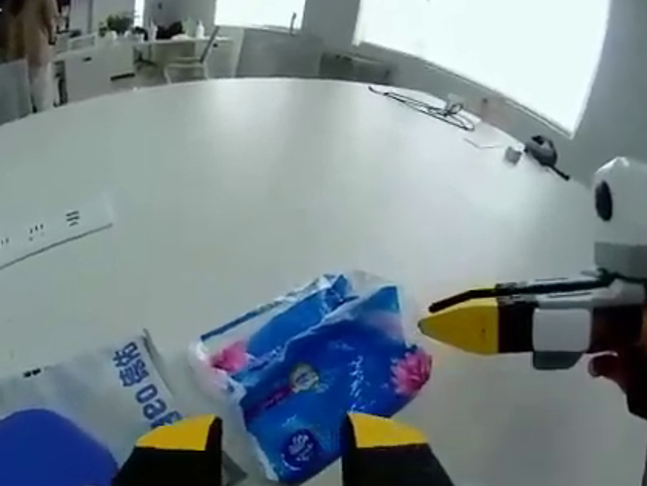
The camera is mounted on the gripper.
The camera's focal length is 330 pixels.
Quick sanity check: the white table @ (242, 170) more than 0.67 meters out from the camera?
no
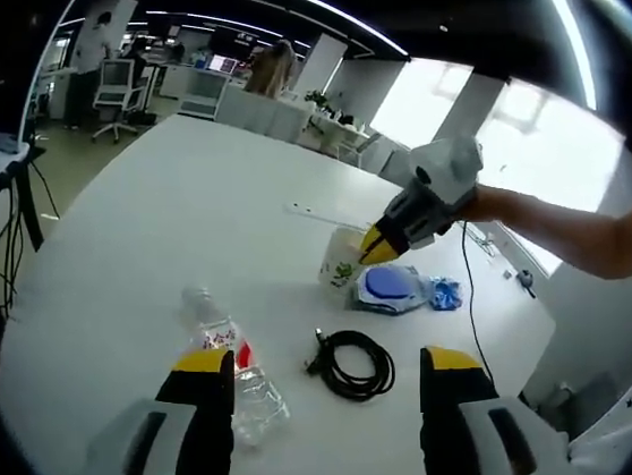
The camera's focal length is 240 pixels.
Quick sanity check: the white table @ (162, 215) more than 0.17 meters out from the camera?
yes
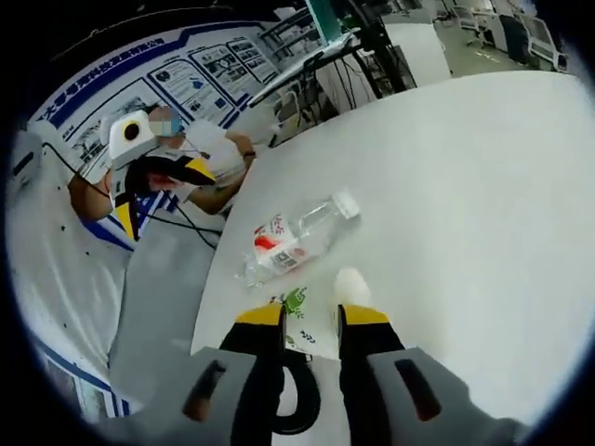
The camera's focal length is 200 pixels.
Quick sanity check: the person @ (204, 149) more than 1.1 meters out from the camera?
no
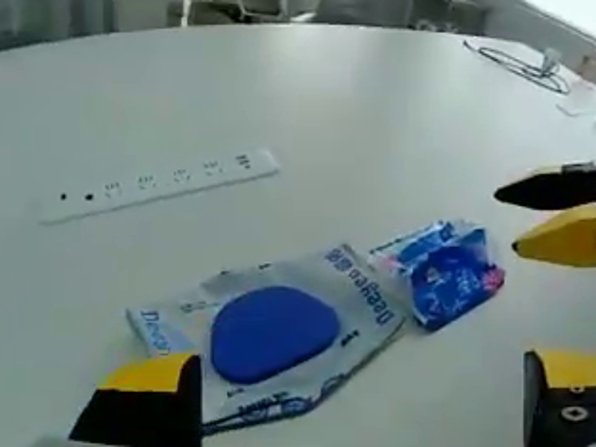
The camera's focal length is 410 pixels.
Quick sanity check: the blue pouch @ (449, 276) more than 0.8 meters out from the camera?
no
